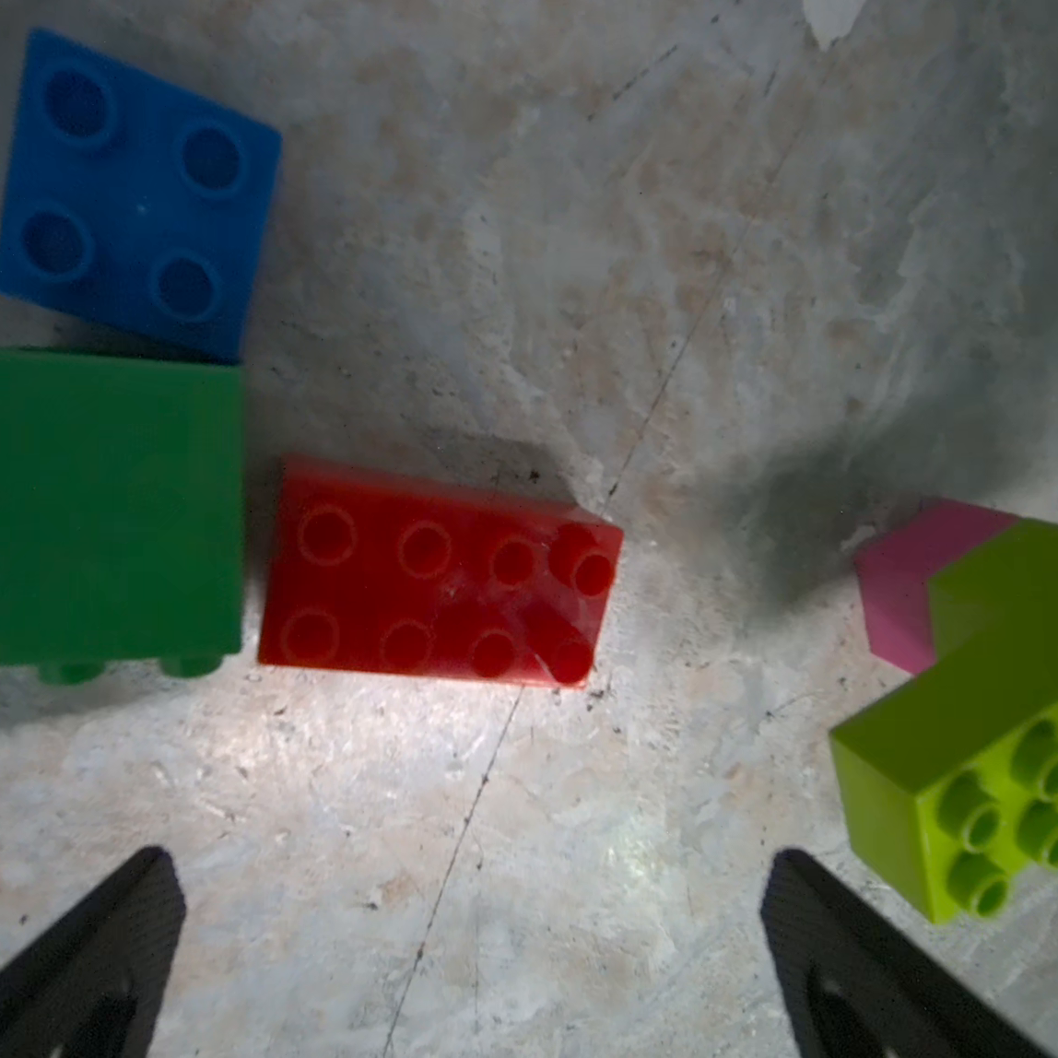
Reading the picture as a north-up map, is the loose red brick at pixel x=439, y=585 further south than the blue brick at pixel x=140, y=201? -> yes
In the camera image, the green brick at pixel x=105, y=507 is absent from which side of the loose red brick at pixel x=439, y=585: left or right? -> right
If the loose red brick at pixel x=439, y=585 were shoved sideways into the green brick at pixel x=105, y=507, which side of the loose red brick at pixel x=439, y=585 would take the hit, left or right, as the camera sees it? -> left
